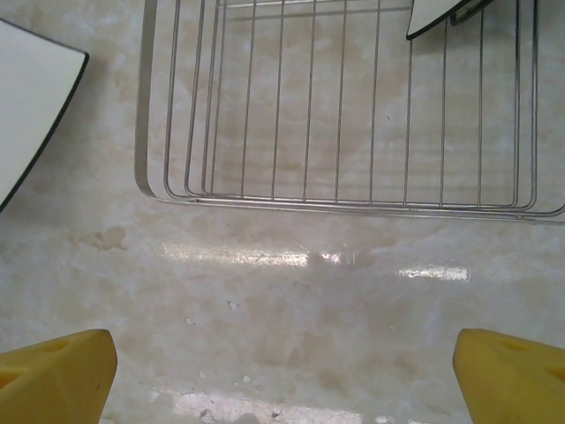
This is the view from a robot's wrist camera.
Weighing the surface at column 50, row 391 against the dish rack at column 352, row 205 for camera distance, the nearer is the surface at column 50, row 391.
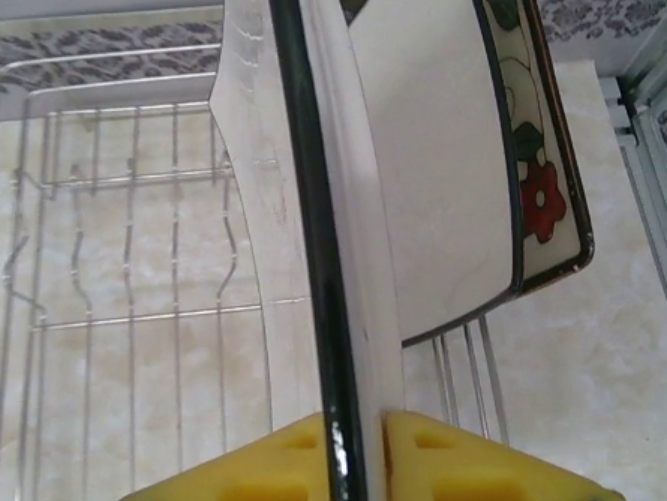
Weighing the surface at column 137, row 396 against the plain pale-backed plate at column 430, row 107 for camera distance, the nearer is the plain pale-backed plate at column 430, row 107.
